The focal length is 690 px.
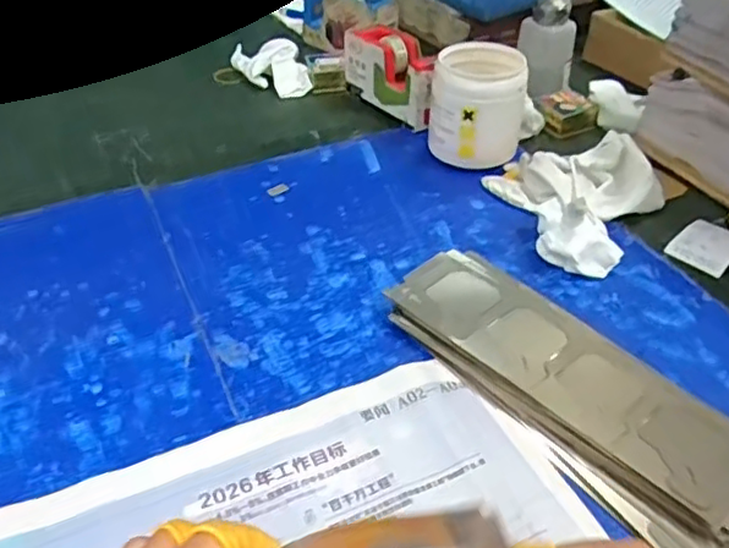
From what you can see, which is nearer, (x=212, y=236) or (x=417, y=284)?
(x=417, y=284)

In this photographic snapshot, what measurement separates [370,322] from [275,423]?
0.119 meters

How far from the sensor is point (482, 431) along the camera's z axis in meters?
0.468

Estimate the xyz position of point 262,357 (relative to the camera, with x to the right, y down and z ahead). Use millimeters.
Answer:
(-77, 64, 523)

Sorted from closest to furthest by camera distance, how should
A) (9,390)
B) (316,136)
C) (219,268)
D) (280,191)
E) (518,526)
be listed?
(518,526) < (9,390) < (219,268) < (280,191) < (316,136)

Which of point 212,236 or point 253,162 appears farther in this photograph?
point 253,162

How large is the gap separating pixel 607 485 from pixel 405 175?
380 mm

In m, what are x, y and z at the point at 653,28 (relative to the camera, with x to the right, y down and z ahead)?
(0.356, -0.302, 0.848)

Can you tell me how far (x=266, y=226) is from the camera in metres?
0.649

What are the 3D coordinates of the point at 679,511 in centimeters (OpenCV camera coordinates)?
(19.0, 14.4, 41.6)

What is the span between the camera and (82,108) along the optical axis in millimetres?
846

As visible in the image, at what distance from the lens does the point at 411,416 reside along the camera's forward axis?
475mm

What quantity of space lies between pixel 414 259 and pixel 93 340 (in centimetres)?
27.2

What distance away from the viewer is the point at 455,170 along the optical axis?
2.344ft

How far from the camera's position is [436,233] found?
0.639 meters

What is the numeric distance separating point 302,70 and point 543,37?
29.4 centimetres

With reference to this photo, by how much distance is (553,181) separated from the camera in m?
0.656

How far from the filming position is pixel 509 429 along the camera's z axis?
0.471 meters

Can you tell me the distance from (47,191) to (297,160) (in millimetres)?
255

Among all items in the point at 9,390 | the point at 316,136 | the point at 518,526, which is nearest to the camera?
the point at 518,526

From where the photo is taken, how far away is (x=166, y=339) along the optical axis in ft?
1.760

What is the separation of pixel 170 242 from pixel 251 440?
23.9cm

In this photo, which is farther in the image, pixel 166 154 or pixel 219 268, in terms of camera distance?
pixel 166 154
